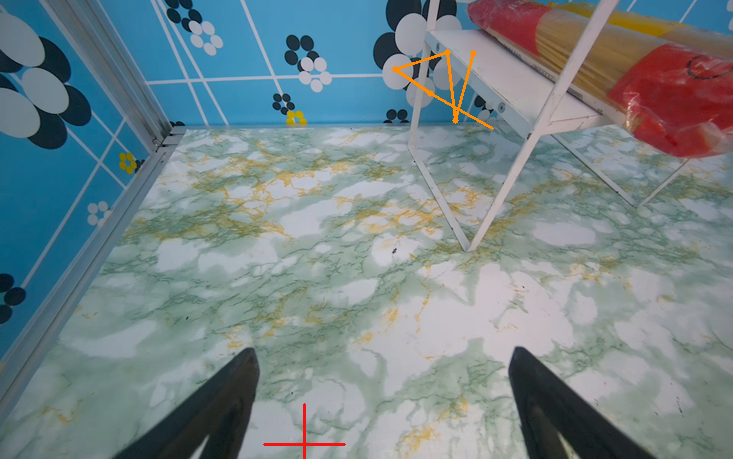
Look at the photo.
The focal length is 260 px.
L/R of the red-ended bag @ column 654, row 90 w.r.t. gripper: Right
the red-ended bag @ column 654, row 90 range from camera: 0.180 meters
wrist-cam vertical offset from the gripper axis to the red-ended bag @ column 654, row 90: Up: 0.078 meters
